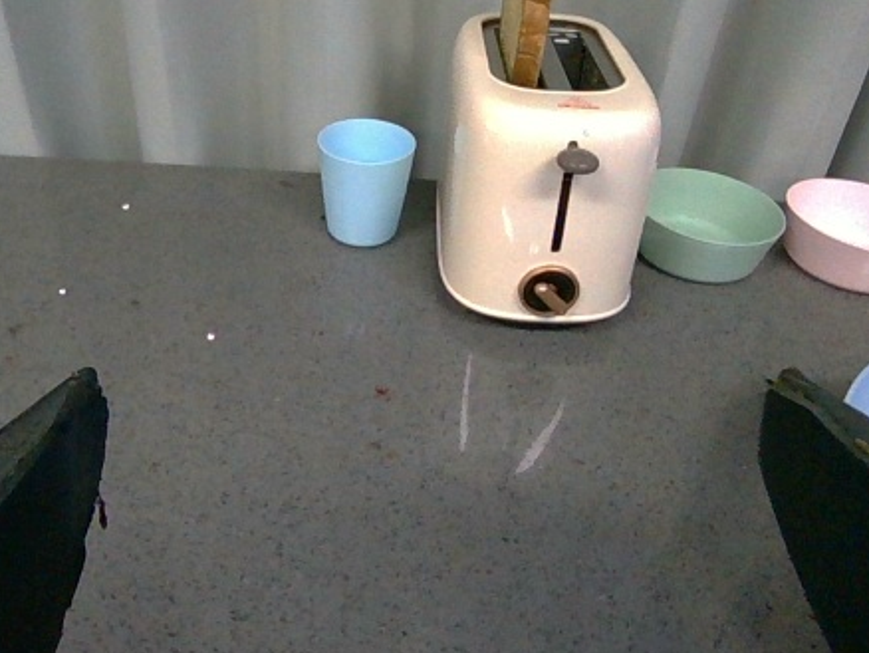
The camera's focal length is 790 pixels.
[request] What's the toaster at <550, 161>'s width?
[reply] Approximately 5.0 in.
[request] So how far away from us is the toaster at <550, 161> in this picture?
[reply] I'd say 18.9 in.
